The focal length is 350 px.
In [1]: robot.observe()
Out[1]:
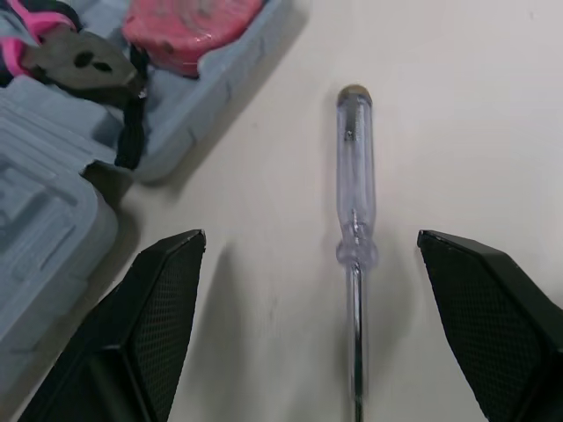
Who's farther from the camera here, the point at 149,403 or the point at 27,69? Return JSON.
{"result": "point at 27,69"}

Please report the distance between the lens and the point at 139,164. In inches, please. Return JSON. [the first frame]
{"result_in": 4.3}

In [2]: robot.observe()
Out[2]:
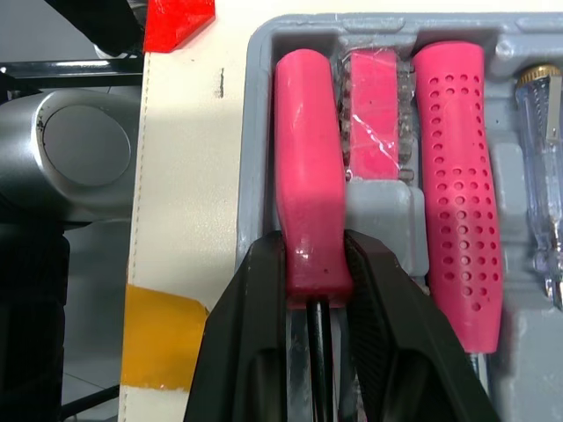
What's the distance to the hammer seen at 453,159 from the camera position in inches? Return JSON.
{"result_in": 4.0}

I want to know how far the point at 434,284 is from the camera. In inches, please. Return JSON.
{"result_in": 4.0}

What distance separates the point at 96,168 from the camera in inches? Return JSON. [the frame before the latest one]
{"result_in": 5.2}

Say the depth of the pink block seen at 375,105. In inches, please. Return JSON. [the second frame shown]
{"result_in": 4.3}

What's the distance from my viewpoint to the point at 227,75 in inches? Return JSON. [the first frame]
{"result_in": 5.1}

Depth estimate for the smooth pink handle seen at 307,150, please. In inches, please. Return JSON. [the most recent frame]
{"result_in": 3.9}

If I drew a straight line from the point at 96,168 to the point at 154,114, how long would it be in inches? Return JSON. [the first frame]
{"result_in": 1.2}

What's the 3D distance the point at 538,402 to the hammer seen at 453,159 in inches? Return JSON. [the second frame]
{"result_in": 2.9}

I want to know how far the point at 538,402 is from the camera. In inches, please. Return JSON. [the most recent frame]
{"result_in": 3.8}

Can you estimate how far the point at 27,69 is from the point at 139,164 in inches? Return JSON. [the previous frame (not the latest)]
{"result_in": 3.3}

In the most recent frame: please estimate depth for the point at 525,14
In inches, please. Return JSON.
{"result_in": 4.2}

